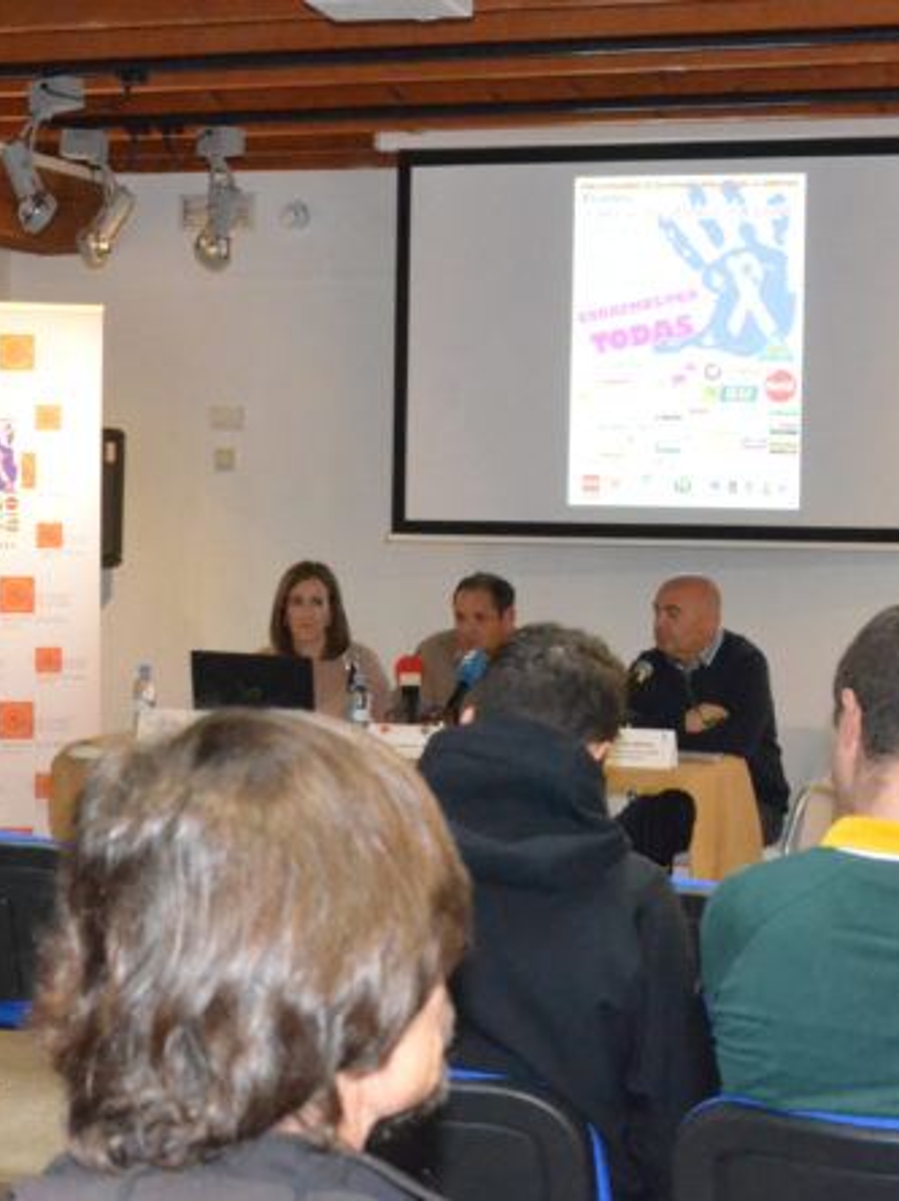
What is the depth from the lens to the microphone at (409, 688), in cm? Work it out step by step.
Edge pixels: (409, 654), (409, 723)
Actual size parallel to the image plane ≈ 22.2 cm
Apparent size = 723 - 654 = 69 px
Focal length ≈ 2110 px
Distance from the camera = focal length · actual size / apparent size = 2110 · 22.2 / 69 = 678.9 cm
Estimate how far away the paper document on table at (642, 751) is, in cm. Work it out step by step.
Edge pixels: (609, 749), (679, 753)
Actual size parallel to the image plane ≈ 20.2 cm
Apparent size = √((679 - 609)² + (753 - 749)²) = 70 px
Distance from the camera = focal length · actual size / apparent size = 2110 · 20.2 / 70 = 608.9 cm
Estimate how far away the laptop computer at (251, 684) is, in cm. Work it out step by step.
Edge pixels: (190, 680), (314, 680)
Actual size parallel to the image plane ≈ 38.1 cm
Apparent size = 314 - 190 = 124 px
Distance from the camera = focal length · actual size / apparent size = 2110 · 38.1 / 124 = 648.3 cm
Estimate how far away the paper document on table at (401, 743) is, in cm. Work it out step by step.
Edge pixels: (366, 729), (440, 729)
Actual size parallel to the image plane ≈ 22.4 cm
Apparent size = 440 - 366 = 74 px
Distance from the camera = focal length · actual size / apparent size = 2110 · 22.4 / 74 = 638.7 cm
